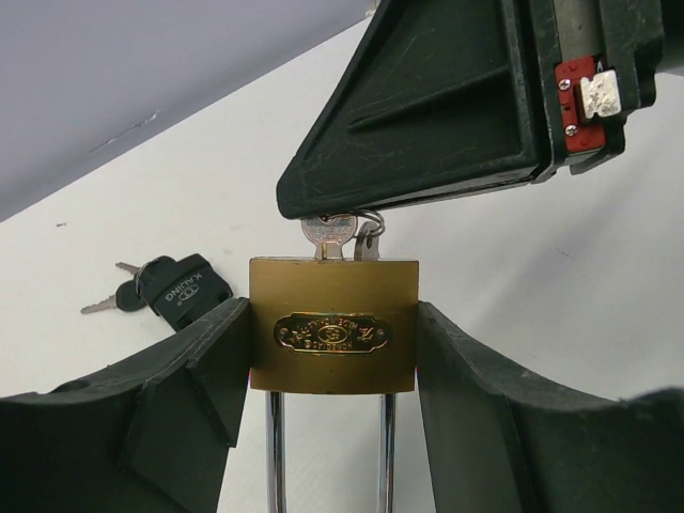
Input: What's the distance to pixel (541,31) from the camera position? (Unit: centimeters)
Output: 9.0 centimeters.
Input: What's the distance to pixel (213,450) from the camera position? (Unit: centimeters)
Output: 10.2 centimeters.
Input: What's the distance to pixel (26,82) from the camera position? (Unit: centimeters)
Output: 46.1 centimeters.
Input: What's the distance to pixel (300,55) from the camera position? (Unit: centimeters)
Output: 63.4 centimeters.
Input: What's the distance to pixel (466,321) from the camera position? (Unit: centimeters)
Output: 29.6 centimeters.
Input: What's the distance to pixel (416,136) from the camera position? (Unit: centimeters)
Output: 11.5 centimeters.
